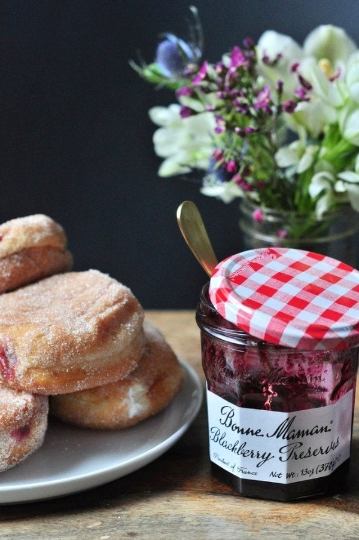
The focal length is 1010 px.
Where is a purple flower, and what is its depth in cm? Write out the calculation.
Pixel: (173, 55)
Edge pixels: (172, 76), (175, 36)
Span in the image = sqrt((175 - 172)^2 + (76 - 36)^2) = 40 px
True span ≈ 2.7 cm
Distance = focal length * true span / span in the image = 1010 * 2.7 / 40 = 68.2 cm
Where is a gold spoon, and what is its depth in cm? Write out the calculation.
Pixel: (196, 235)
Edge pixels: (182, 203), (211, 274)
Span in the image = sqrt((211 - 182)^2 + (274 - 203)^2) = 77 px
True span ≈ 4.0 cm
Distance = focal length * true span / span in the image = 1010 * 4.0 / 77 = 52.5 cm
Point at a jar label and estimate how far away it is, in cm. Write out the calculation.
Pixel: (279, 440)
Edge pixels: (209, 440), (349, 440)
Span in the image = 349 - 209 = 140 px
True span ≈ 6.8 cm
Distance = focal length * true span / span in the image = 1010 * 6.8 / 140 = 49.1 cm
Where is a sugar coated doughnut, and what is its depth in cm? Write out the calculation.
Pixel: (127, 390)
Edge pixels: (69, 423), (178, 363)
Span in the image = sqrt((178 - 69)^2 + (423 - 363)^2) = 124 px
True span ≈ 6.7 cm
Distance = focal length * true span / span in the image = 1010 * 6.7 / 124 = 54.6 cm
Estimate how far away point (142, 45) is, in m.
0.775
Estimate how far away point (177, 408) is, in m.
0.572
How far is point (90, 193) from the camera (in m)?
0.821
